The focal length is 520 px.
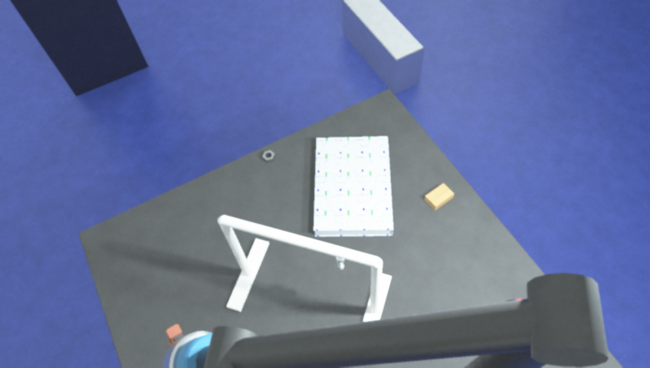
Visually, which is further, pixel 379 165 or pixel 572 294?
pixel 379 165

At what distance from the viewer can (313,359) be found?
1.665 feet

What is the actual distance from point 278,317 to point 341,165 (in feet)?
1.22

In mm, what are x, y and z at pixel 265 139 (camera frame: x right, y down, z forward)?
(-271, -205, 2392)

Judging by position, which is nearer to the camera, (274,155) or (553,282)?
(553,282)

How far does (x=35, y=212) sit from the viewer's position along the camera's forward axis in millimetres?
2255

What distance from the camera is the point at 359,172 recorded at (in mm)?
1200

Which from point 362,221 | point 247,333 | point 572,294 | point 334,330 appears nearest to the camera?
point 572,294

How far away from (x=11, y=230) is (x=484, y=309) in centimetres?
230.5

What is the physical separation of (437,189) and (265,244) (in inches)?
15.80

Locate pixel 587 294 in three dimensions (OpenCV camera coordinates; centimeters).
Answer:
(19.7, 8.3, 39.4)

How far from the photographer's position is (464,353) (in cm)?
43.5

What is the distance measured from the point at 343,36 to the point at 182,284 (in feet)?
6.29

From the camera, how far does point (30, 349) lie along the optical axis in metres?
1.94

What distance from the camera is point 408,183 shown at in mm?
1211

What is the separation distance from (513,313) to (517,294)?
69.9 centimetres

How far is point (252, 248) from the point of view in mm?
1135

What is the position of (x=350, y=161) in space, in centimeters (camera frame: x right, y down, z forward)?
(6.0, -5.3, 121.9)

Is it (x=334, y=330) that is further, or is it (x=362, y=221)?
(x=362, y=221)

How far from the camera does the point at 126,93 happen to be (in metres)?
2.59

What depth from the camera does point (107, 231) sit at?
1.19 meters

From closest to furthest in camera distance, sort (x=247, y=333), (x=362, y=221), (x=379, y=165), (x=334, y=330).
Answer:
1. (x=334, y=330)
2. (x=247, y=333)
3. (x=362, y=221)
4. (x=379, y=165)

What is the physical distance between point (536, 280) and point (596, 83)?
2377 mm
